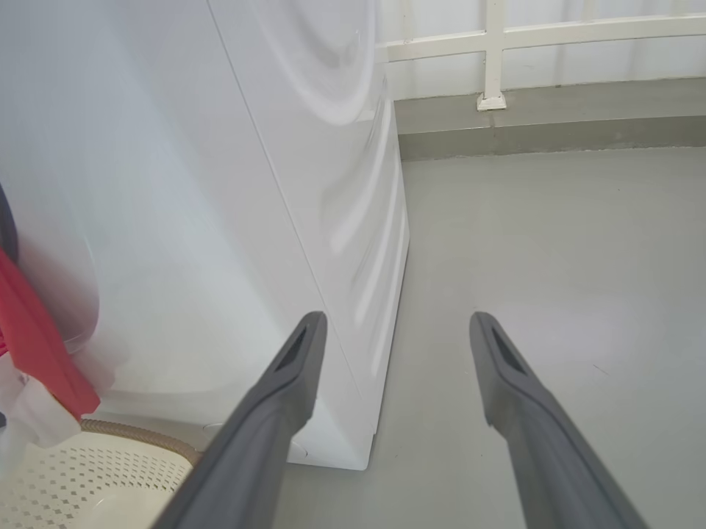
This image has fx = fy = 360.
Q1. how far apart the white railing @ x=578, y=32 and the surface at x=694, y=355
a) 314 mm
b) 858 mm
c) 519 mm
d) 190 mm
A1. b) 858 mm

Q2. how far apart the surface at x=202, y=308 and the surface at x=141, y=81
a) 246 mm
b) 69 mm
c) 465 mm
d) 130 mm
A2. d) 130 mm

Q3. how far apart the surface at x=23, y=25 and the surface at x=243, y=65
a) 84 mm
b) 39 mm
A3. a) 84 mm

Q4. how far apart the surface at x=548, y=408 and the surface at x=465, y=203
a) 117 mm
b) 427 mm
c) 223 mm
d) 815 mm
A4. d) 815 mm

